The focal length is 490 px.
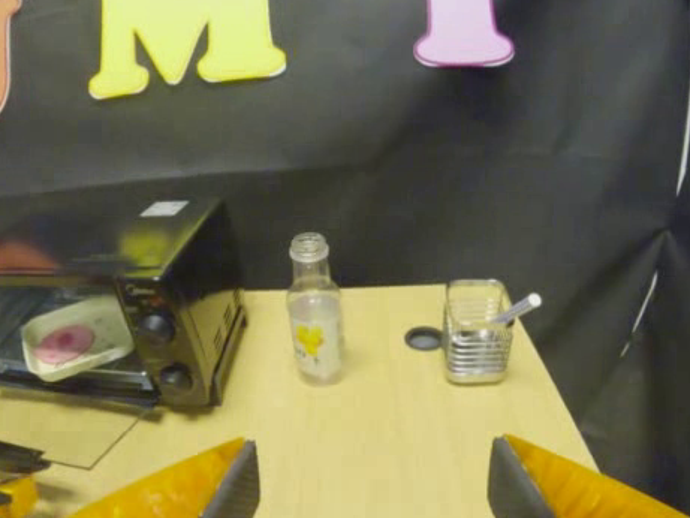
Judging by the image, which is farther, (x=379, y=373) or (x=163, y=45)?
(x=163, y=45)

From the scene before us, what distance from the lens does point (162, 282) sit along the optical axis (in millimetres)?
421

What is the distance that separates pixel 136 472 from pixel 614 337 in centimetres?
95.5

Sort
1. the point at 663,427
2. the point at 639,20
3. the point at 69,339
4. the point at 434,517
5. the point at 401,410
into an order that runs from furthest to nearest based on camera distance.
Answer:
1. the point at 663,427
2. the point at 639,20
3. the point at 69,339
4. the point at 401,410
5. the point at 434,517

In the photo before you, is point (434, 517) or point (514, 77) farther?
point (514, 77)

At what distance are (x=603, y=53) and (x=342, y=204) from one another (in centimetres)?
56.6

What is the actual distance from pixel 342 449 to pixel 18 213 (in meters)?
0.811

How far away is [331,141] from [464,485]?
24.26 inches

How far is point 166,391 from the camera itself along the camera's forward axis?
0.473 m

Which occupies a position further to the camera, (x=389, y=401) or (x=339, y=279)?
(x=339, y=279)

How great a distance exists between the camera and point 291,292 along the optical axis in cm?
52.1

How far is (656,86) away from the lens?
0.691 m

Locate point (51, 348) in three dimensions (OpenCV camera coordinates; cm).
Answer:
(-38.7, 13.1, 54.1)

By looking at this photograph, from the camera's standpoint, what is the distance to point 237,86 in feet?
2.440

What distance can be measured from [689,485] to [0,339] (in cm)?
122.5

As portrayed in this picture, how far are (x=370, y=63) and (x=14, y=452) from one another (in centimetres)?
76.3

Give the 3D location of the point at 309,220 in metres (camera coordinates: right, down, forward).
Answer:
(-0.063, -0.075, 0.836)

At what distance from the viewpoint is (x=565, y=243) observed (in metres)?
0.840

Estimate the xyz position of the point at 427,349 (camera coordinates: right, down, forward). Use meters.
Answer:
(0.102, 0.128, 0.587)

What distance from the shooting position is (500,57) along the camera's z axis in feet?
2.324

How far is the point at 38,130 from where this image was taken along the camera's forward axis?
2.485ft

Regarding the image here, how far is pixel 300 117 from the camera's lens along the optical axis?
764mm

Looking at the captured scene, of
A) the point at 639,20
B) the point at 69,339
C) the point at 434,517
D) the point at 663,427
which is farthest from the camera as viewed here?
the point at 663,427
